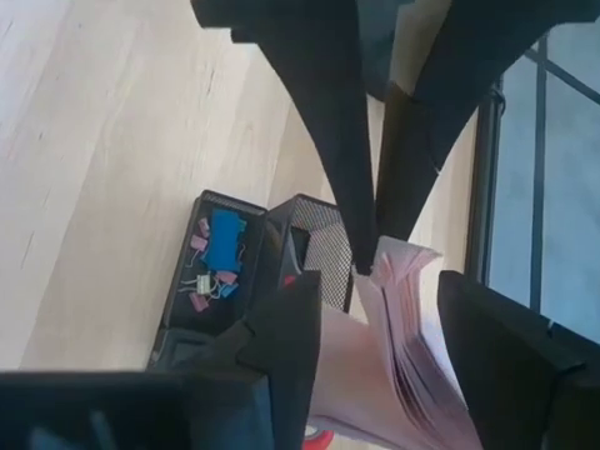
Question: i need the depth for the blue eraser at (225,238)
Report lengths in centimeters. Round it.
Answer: 33

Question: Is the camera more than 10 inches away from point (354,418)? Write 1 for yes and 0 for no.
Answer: 0

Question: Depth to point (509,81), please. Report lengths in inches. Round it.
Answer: 67

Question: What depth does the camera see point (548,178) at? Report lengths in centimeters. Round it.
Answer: 173

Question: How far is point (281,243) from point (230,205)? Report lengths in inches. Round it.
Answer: 3

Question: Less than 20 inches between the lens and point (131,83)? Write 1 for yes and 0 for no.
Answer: 1

